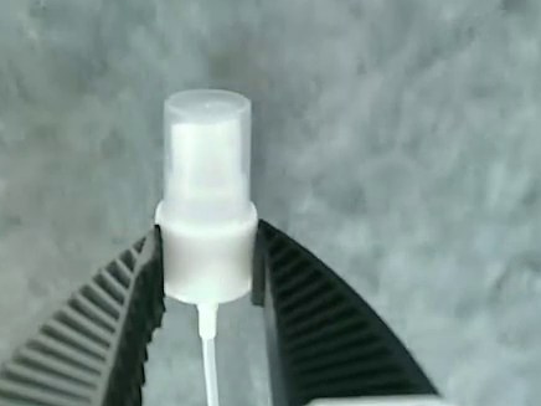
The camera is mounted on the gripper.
Taking depth into account, what's the distance between the surface at (25, 317) and the surface at (324, 307)? ~7.8 centimeters
depth from camera for the surface at (493, 291) ~13.6 centimeters
Could you estimate how far the surface at (120, 240) is from the camera? ~12.6 centimeters
how far the surface at (537, 283) from the surface at (493, 291) ~1.0 centimeters
distance from camera to the surface at (479, 220)? ~12.7 centimeters
Next, the distance between the surface at (479, 220) and the surface at (120, 240). ~8.0 centimeters
How far back from the lens is the surface at (537, 283)? ~13.6 centimeters
What is the depth value of the surface at (215, 143)? ~10.6 centimeters
